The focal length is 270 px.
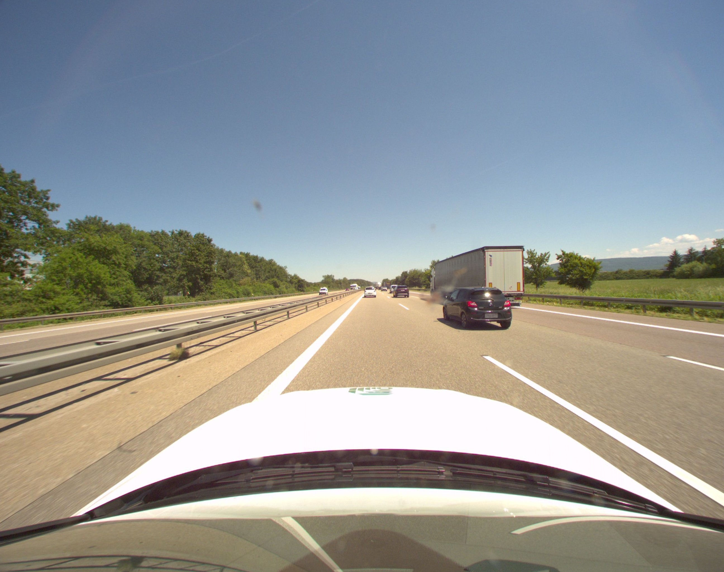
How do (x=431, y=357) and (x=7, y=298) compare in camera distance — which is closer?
(x=431, y=357)

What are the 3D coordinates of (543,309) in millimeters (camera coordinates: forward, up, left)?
(16378, -1467, -10644)

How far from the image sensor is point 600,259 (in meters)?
24.5

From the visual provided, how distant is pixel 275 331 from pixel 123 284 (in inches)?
1246

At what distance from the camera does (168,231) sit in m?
58.0

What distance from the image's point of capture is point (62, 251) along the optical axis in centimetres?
2868

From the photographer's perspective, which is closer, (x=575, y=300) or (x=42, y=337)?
(x=42, y=337)

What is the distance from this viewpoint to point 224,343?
767 cm

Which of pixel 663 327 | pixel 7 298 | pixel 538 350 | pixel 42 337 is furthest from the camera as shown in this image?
pixel 7 298

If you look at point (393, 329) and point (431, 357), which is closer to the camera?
point (431, 357)

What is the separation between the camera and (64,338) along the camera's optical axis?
11168mm

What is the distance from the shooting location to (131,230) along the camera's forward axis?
148 ft

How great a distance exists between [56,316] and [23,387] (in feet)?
79.0

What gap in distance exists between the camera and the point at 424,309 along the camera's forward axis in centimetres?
1755

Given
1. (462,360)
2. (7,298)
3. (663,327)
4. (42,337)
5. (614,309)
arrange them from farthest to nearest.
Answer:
(7,298)
(614,309)
(42,337)
(663,327)
(462,360)

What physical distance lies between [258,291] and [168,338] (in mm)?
59985

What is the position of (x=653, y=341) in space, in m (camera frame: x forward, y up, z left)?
(6.95, -1.46, -7.34)

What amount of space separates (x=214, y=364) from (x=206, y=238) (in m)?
64.2

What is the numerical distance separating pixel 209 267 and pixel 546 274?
1784 inches

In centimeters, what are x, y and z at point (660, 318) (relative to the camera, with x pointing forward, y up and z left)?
(1143, -142, -1239)

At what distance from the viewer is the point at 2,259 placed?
30.5m

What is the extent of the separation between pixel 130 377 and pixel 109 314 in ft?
82.8

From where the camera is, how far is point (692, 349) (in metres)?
6.14
